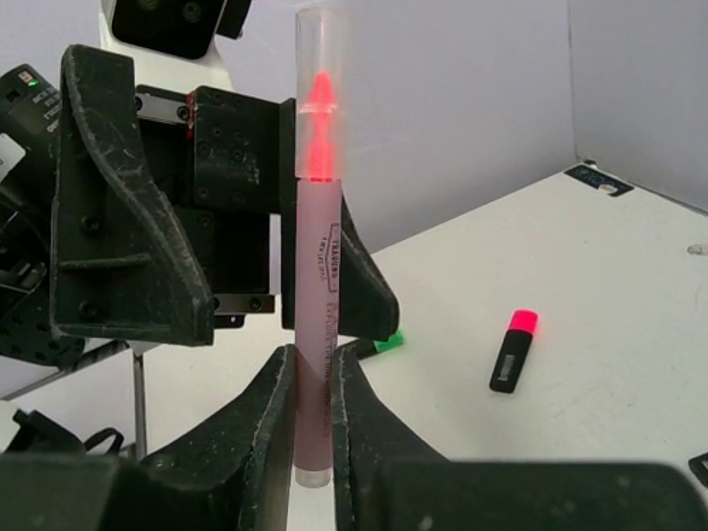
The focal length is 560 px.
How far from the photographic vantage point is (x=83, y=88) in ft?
0.605

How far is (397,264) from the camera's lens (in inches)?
29.82

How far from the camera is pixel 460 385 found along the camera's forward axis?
0.552 meters

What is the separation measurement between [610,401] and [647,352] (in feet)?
0.229

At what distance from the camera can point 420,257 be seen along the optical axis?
0.758m

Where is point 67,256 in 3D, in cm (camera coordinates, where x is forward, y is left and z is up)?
(18.4, 9.6, 0.3)

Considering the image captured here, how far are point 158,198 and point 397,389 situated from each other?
1.436ft

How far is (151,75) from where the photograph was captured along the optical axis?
226 millimetres

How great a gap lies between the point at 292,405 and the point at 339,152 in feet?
0.203

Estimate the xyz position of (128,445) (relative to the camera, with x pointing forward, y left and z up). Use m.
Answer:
(0.601, 0.252, -0.200)

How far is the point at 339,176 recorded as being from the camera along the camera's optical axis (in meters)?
0.140

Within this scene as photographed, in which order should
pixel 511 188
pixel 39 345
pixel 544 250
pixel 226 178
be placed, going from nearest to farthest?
1. pixel 226 178
2. pixel 39 345
3. pixel 544 250
4. pixel 511 188

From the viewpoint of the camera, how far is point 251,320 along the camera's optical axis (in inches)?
29.21

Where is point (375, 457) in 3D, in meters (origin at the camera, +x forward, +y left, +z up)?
(0.077, -0.003, -0.027)

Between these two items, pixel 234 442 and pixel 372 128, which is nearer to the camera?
pixel 234 442

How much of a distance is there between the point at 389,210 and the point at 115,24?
623 millimetres

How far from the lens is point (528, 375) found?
53.9 cm

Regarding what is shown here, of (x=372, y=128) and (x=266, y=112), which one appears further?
(x=372, y=128)

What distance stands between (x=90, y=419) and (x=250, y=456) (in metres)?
0.675

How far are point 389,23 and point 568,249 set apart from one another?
14.01 inches

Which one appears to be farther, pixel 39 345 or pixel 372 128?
pixel 372 128

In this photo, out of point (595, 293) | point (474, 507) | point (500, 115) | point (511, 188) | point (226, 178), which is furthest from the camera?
point (511, 188)

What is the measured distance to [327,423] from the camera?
0.145 m
